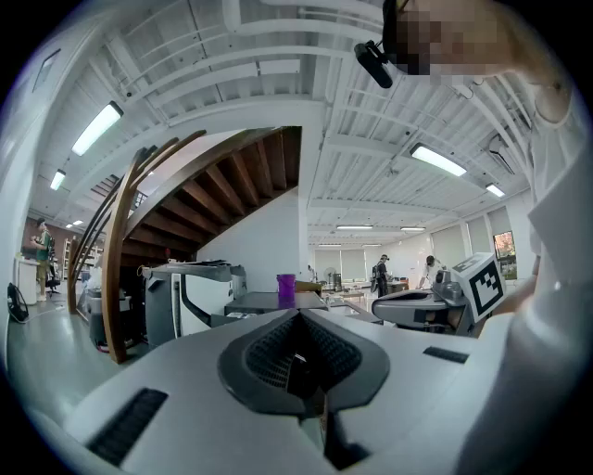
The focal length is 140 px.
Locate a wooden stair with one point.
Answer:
(130, 241)

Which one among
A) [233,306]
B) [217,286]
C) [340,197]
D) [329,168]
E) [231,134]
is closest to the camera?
[233,306]

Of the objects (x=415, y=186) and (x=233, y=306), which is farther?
(x=415, y=186)

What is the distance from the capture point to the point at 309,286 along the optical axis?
1.69 m

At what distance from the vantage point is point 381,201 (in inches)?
117.34

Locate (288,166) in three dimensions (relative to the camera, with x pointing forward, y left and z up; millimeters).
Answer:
(1965, 89, 1077)

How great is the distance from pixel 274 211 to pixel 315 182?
0.82m

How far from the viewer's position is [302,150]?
1.45 m

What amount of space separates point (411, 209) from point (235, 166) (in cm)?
407.7

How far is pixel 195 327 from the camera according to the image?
737 mm

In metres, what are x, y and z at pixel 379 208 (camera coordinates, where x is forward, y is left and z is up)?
(2.994, -2.021, 0.710)

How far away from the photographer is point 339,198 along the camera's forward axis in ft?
9.87

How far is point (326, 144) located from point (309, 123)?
316 millimetres

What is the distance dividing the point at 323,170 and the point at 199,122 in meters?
1.82

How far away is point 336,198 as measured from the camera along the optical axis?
3007 millimetres

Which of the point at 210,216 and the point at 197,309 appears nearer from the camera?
the point at 197,309

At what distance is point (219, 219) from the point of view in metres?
1.93

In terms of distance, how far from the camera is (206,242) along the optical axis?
6.908ft
